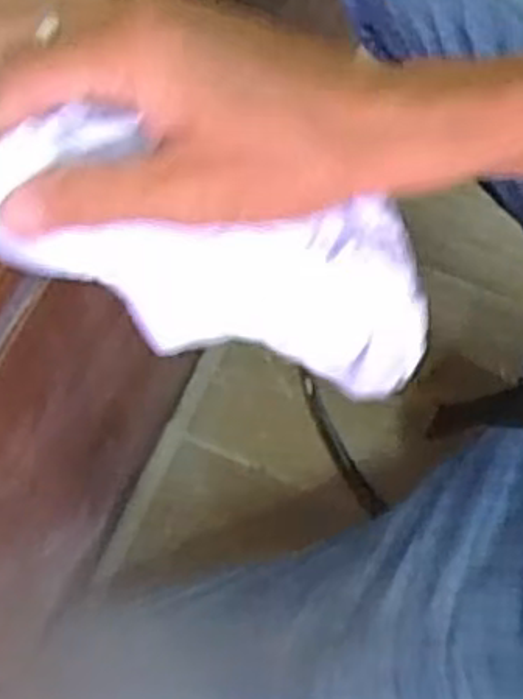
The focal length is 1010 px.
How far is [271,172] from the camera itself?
0.995ft

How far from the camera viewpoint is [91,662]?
21.65 inches

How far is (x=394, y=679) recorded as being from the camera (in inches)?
17.91

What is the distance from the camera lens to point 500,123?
0.307 metres

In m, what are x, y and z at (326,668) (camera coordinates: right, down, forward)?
(0.030, 0.146, 0.471)

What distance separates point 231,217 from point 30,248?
71 mm

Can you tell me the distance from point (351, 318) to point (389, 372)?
0.026 meters

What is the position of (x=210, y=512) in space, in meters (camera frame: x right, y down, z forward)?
(-0.036, 0.117, 0.737)

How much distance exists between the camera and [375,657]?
18.19 inches

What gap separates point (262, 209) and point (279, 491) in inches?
17.88

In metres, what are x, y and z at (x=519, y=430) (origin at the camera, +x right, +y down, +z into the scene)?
(0.121, 0.038, 0.475)

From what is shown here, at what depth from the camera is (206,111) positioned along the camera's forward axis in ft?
0.964

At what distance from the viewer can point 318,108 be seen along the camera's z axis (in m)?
0.300

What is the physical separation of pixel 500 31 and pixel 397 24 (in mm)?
74

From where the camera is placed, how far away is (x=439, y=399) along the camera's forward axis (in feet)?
2.470

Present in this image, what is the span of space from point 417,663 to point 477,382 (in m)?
0.338

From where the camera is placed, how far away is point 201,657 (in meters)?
0.509
